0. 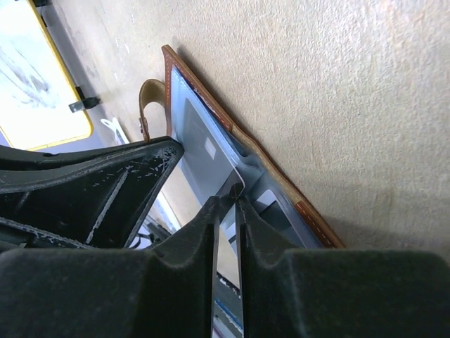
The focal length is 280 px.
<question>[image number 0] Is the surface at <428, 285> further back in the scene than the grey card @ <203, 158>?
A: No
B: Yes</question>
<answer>A</answer>
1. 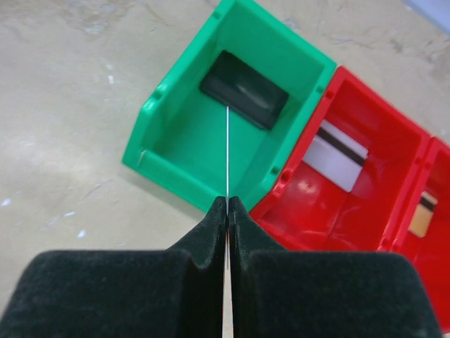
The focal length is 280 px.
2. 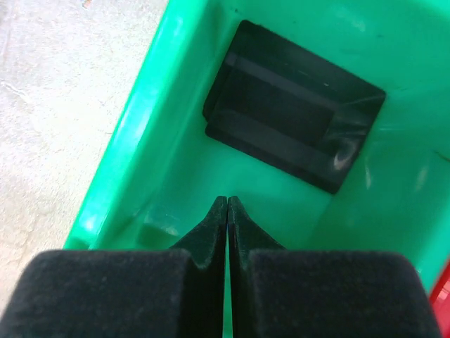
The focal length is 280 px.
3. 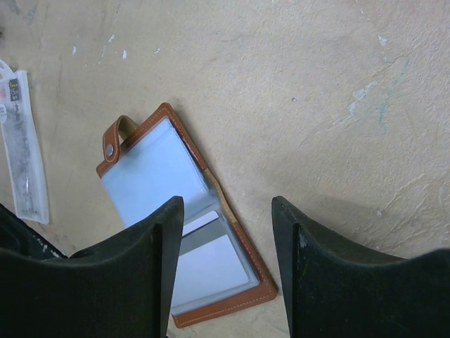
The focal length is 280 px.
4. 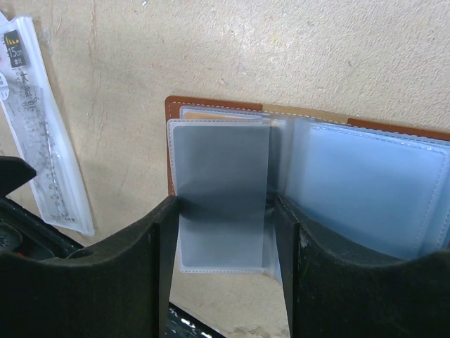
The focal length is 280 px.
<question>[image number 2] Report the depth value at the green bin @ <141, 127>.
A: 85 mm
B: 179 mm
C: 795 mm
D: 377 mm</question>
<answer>A</answer>
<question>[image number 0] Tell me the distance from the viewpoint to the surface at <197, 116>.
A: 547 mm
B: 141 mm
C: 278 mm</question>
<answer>B</answer>
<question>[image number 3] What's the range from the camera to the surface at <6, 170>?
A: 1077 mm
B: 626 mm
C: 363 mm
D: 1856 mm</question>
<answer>C</answer>
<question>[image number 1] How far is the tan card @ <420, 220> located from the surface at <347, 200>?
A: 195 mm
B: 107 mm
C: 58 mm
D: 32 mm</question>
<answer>B</answer>
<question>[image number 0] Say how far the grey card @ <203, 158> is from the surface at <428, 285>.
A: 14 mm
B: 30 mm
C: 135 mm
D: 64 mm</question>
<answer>C</answer>
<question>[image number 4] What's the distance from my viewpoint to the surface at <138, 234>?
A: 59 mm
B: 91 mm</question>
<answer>B</answer>
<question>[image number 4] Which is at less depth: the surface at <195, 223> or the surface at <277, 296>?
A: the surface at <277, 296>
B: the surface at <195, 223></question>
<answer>B</answer>
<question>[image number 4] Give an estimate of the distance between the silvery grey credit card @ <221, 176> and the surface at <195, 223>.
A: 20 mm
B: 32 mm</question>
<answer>B</answer>
